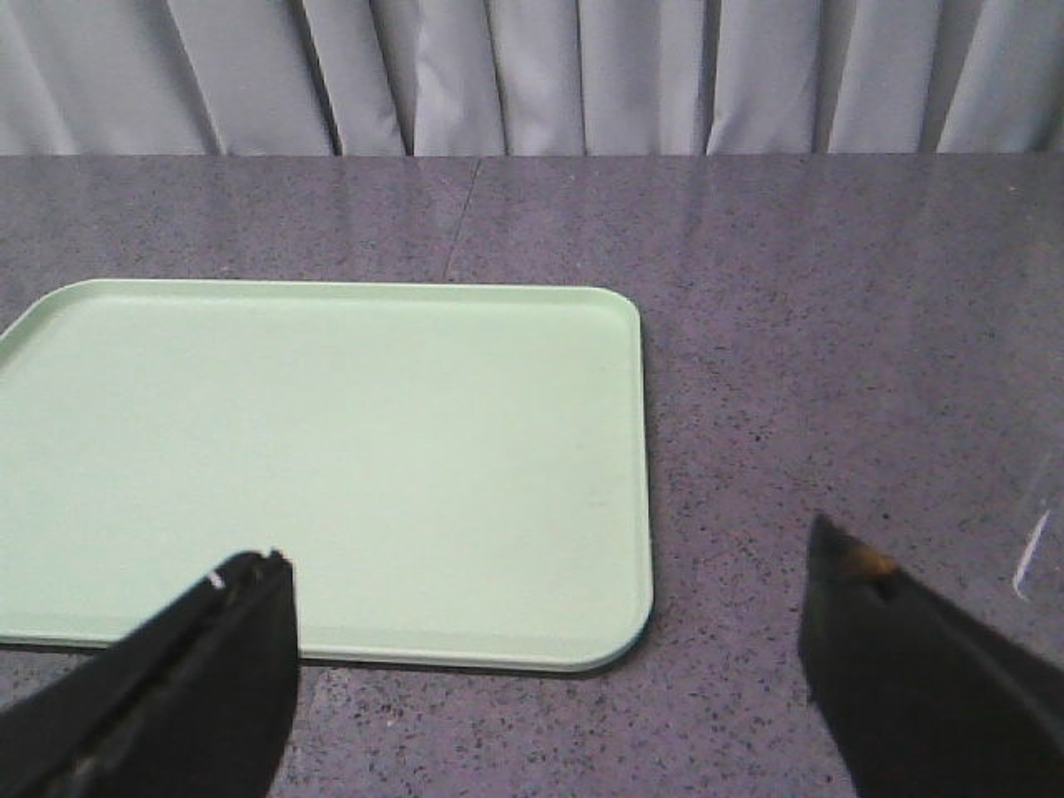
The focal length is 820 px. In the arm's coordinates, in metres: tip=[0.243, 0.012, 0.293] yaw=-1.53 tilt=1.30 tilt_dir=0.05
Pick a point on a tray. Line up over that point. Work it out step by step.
Tray: at (434, 448)
Going straight down, the gripper lands: below the image
Offset right in the image ≈ -0.062 m
Offset up in the image ≈ 0.238 m
Image right, in the arm's axes = (cos(yaw), sin(yaw)) = (cos(-1.53), sin(-1.53)) = (0.041, -0.999)
Image up, in the arm's axes = (-sin(yaw), cos(yaw)) = (0.999, 0.041)
Move = offset right × image right + offset up × image up = -0.062 × (0.041, -0.999) + 0.238 × (0.999, 0.041) = (0.235, 0.072) m
Target = tip + move = (0.243, 0.012) + (0.235, 0.072) = (0.478, 0.084) m
Distance to move = √(0.235² + 0.072²) = 0.246 m
Lined up already (within 0.02 m)? 0.246 ≥ 0.02, so no
